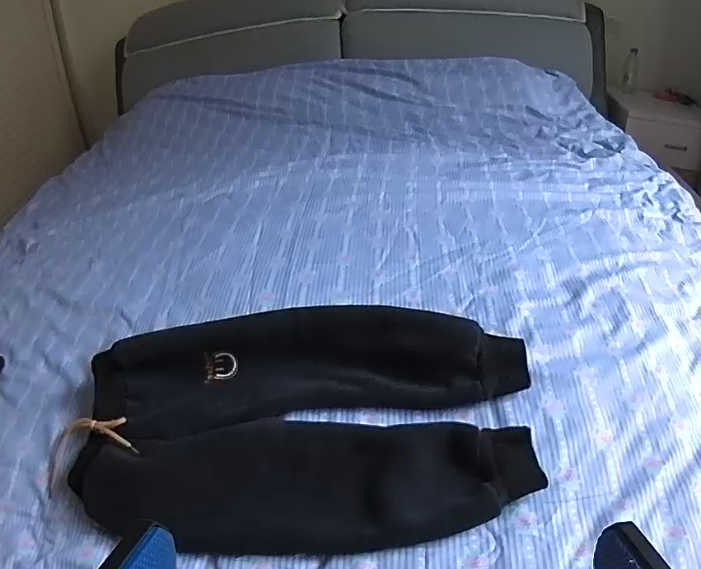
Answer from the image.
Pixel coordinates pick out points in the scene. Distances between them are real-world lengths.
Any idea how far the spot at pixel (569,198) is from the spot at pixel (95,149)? Just about 145 cm.
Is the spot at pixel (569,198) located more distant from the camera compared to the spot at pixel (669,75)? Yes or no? No.
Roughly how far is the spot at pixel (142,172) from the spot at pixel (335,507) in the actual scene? ~107 cm
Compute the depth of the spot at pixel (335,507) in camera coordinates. About 44 cm from the camera.
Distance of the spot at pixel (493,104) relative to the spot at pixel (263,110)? My estimate is 65 cm.
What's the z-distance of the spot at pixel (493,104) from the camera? Roughly 133 cm from the viewpoint.
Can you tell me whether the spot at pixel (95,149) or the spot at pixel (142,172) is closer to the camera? Closer: the spot at pixel (142,172)
